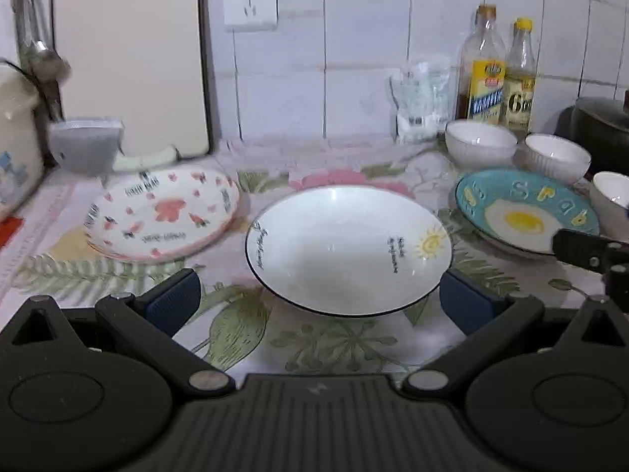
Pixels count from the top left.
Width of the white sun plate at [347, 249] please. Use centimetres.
19.9
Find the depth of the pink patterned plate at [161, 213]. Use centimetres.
44.9
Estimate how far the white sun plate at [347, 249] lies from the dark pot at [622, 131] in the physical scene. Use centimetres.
53.7
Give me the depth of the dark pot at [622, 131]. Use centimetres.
48.2
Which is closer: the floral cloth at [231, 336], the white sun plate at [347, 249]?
floral cloth
